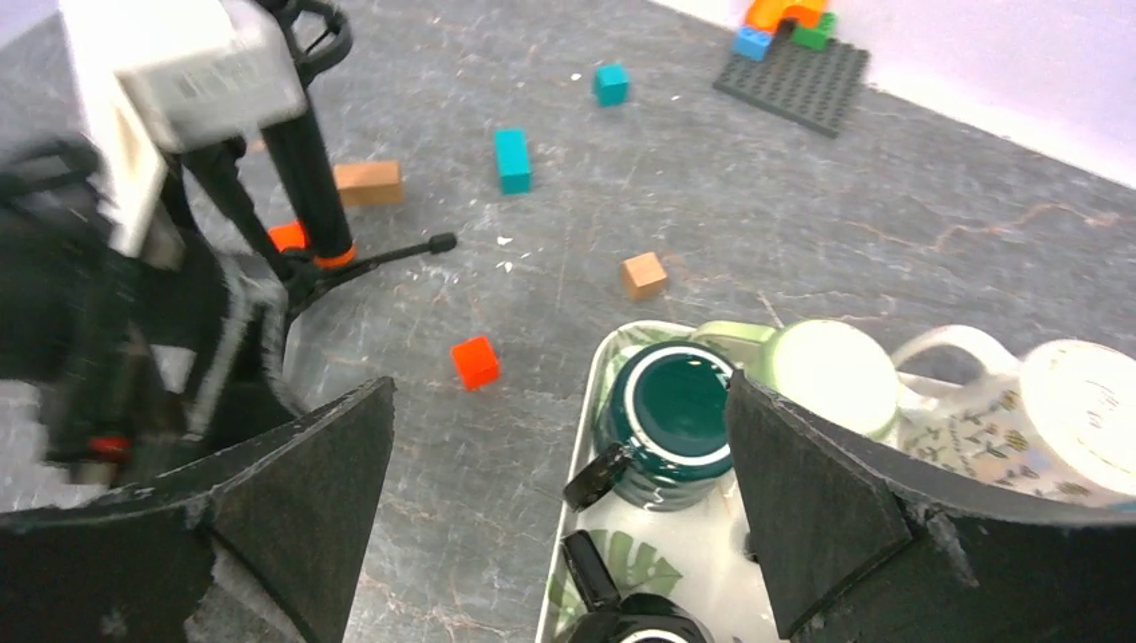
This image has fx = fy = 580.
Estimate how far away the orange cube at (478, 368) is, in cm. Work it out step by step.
True span: about 3.1 cm
Edges: (466, 342), (485, 383)
Span in pixels = sqrt((485 - 466)^2 + (383 - 342)^2) = 45 px
Distance = focal length * true span / span in pixels = 580 * 3.1 / 45 = 40.0 cm
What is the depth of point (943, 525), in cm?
6.3
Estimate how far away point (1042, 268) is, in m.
0.49
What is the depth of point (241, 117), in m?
0.17
